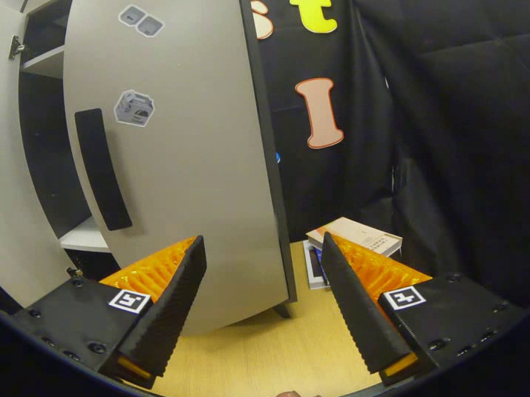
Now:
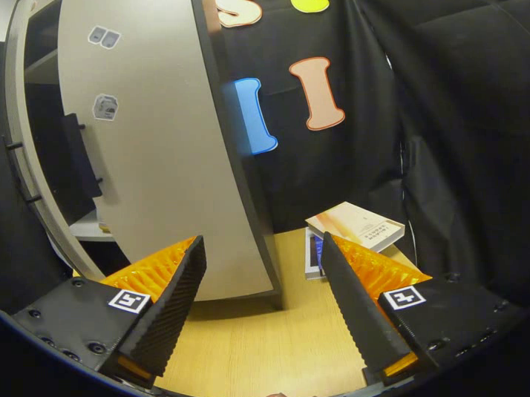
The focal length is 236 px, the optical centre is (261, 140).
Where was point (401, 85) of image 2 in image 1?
[398, 109]
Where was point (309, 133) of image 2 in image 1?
[309, 151]
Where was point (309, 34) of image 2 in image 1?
[316, 54]
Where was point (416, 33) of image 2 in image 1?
[420, 61]
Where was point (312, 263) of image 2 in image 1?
[315, 273]
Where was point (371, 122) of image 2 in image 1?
[367, 143]
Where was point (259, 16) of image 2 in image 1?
[270, 32]
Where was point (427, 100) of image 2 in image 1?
[424, 124]
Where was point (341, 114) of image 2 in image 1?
[340, 134]
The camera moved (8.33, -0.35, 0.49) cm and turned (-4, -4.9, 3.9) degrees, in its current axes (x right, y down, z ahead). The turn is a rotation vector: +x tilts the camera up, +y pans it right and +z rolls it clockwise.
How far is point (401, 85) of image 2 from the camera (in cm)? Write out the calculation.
Same point in image 1: (398, 109)
Lens distortion: too large to triangulate
Estimated depth ≈ 81.4 cm
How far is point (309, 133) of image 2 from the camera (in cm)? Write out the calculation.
Same point in image 1: (309, 151)
Lens distortion: small
With the camera's turn undone = (309, 151) rotated by (4, 4.9, -3.9) degrees = (331, 131)
Disparity in x = 331 − 309 = 22 px
Pixels from centre = 331 − 261 = 70 px
Depth = (focal length × move right − pixels from centre × move ahead) ÷ disparity = (236 × 8.33 − 70 × 0.49) ÷ 22 = (1965.88 − 34.3) ÷ 22 = 1931.58 ÷ 22 = 87.8 cm
